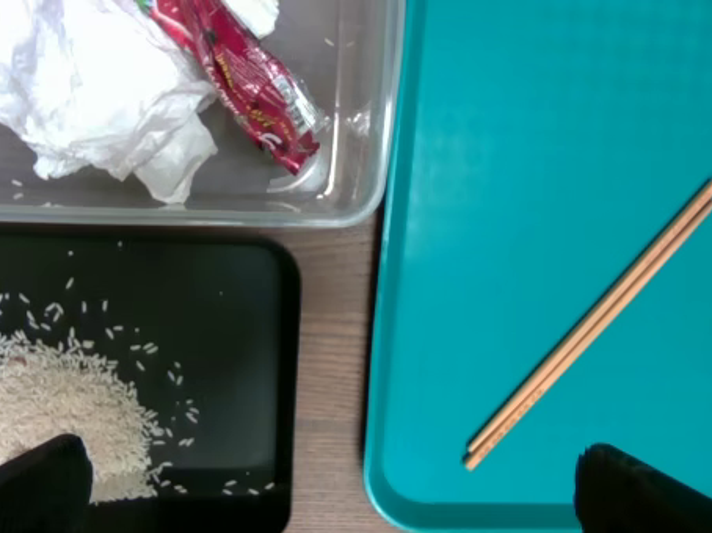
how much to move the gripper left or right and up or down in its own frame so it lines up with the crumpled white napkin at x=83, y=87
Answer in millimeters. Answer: 119mm left, 51mm up.
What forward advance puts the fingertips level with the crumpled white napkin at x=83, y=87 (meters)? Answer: Approx. 0.186m.
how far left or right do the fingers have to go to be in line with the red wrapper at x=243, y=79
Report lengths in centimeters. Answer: 4.7cm left.
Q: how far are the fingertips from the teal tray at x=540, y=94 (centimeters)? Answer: Approx. 29.4cm.
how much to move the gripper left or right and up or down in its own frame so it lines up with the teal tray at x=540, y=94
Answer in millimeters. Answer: 126mm right, 40mm up.
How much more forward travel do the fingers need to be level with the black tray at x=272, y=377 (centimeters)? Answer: Approx. 19.6cm.
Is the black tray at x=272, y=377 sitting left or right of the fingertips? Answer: Left.
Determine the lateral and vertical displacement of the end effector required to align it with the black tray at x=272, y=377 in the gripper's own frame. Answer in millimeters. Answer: 40mm left, 125mm down.
